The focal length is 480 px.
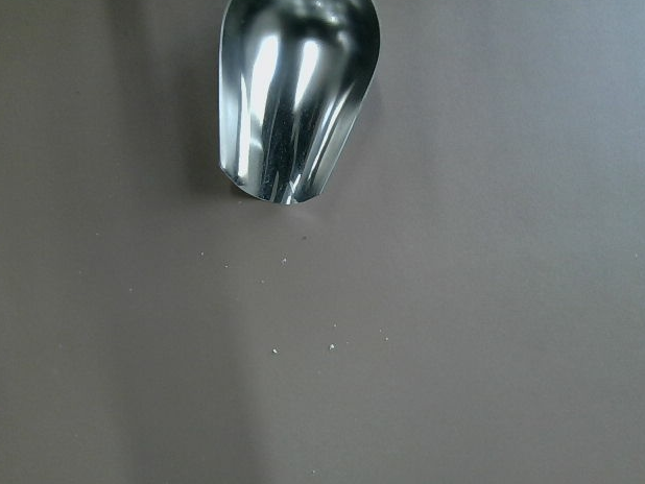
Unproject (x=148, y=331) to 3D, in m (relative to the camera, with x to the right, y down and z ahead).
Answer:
(-0.119, 0.061, 0.330)

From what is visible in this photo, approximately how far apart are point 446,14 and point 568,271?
0.647 ft

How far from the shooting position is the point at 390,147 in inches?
13.05

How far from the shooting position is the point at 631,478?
338 millimetres

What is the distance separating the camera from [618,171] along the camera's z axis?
1.100ft

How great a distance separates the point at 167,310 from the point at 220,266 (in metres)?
0.047

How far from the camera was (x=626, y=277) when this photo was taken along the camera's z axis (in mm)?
336

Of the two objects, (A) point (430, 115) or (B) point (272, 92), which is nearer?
(B) point (272, 92)

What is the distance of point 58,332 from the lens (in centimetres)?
32.8

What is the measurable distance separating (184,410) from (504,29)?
34.2 centimetres

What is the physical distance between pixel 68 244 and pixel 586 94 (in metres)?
0.371

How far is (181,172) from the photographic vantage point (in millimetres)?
329

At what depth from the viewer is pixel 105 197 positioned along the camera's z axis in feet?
1.076

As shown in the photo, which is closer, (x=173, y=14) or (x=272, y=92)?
(x=272, y=92)

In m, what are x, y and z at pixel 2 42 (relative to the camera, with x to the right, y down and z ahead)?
(-0.217, -0.136, 0.325)

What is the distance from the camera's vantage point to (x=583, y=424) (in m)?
0.337

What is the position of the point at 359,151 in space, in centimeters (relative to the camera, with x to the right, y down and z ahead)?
(2.5, -6.2, 33.1)

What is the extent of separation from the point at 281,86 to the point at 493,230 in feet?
0.567

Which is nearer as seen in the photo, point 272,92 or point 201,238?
point 272,92

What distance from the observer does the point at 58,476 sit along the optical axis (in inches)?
12.96

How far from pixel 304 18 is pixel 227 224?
0.142 m
